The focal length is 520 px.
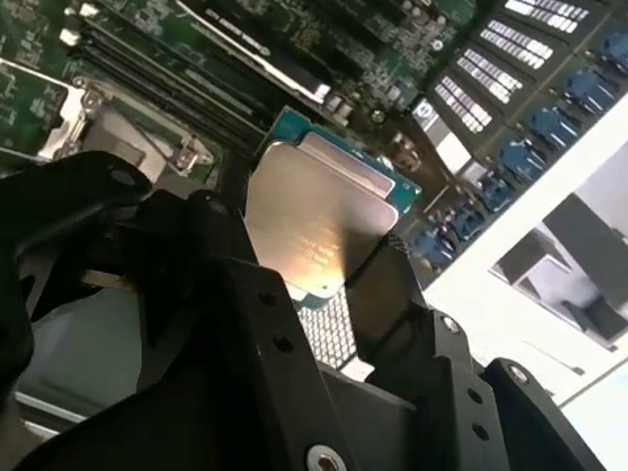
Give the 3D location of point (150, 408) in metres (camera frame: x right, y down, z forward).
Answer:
(-0.022, 0.023, 0.068)

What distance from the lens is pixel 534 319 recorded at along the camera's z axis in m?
0.499

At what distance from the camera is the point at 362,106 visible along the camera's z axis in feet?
1.165

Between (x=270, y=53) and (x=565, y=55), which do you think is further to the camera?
(x=270, y=53)

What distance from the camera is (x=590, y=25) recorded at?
9.23 inches

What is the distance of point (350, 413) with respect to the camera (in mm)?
82

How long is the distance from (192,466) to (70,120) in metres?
0.327

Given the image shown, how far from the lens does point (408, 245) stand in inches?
11.09

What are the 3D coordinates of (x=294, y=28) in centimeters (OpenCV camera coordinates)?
(-1.2, -13.0, 32.4)

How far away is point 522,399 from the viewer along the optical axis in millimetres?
106

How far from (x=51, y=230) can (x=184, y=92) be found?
277mm

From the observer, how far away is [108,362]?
0.341 metres

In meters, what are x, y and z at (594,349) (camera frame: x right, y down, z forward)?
(0.280, 0.114, 0.526)

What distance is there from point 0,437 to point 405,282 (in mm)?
96

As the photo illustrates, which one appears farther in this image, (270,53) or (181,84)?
(181,84)

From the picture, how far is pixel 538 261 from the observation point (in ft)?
1.334

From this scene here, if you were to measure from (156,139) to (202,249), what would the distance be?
0.928 feet

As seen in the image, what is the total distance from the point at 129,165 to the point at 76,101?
26.2 centimetres

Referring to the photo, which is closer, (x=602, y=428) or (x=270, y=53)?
(x=270, y=53)

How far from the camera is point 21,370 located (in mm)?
61

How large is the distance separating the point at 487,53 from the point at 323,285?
0.215 meters

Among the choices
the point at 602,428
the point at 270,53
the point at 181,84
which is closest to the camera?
the point at 270,53

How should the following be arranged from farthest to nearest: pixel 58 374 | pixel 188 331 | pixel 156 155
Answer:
pixel 156 155, pixel 58 374, pixel 188 331
